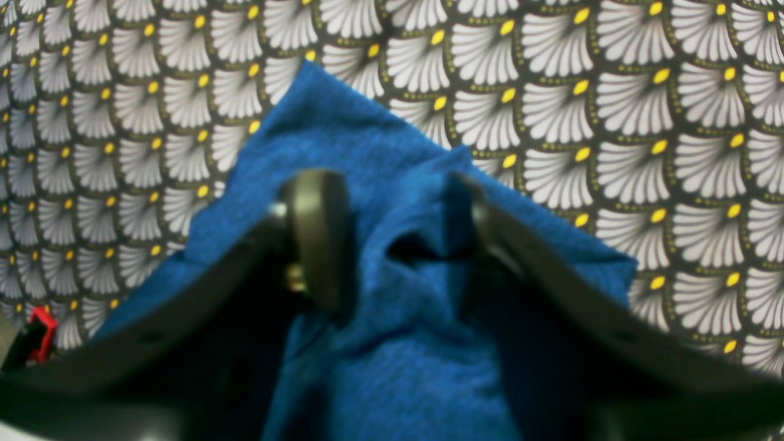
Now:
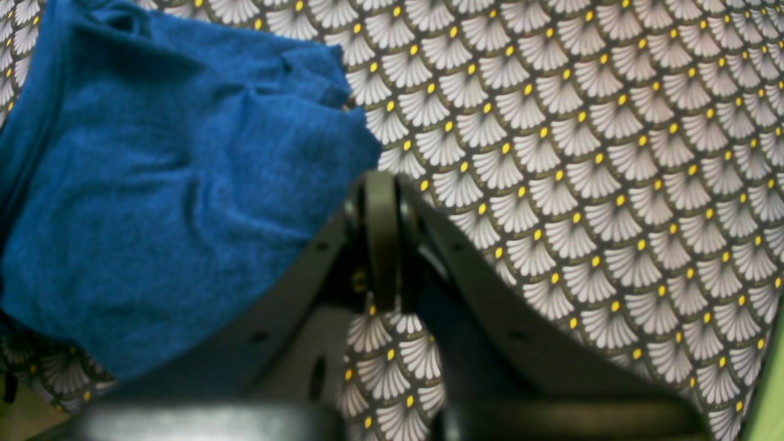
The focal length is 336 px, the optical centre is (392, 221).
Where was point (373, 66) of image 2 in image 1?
[663, 287]
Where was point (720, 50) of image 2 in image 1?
out of view
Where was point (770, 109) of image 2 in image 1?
out of view
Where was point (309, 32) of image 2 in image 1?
[584, 198]
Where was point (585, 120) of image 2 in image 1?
out of view
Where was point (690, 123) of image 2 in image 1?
out of view
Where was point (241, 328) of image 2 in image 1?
on the gripper
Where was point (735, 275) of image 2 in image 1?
out of view
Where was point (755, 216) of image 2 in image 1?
out of view
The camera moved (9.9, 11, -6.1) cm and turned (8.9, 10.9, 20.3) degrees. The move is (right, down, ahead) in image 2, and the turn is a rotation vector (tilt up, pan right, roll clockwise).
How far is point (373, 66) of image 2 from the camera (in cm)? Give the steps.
Same point in image 1: (663, 287)
Lens distortion: small
Corrected for the turn = (663, 287) rotated by (-8.9, -10.9, -20.3) degrees = (589, 251)
Disparity in x = 589 - 373 = 216 px
Pixels from centre = 589 - 392 = 197 px
Depth = (focal length · move right - pixels from centre · move ahead) / disparity = (336 · 9.9 - 197 · (-6.1)) / 216 = (3326.4 - (-1201.7)) / 216 = 4528.1 / 216 = 21.0 cm
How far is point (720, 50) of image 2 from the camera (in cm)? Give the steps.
Same point in image 1: out of view, so can't triangulate
Estimated depth ≈ 21.4 cm
